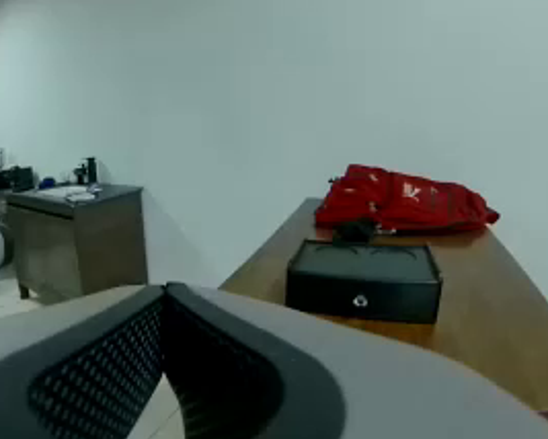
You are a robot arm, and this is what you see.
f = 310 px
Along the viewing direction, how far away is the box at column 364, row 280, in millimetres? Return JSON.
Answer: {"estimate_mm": 513}
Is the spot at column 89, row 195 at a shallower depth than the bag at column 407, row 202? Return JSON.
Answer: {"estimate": false}
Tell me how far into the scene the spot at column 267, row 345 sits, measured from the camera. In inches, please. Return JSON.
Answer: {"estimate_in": 3.3}
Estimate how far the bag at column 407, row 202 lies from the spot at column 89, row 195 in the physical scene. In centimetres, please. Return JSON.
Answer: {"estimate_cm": 139.6}
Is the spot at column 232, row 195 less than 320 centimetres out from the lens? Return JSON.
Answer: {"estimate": true}
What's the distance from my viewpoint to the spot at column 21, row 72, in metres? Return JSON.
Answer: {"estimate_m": 1.757}
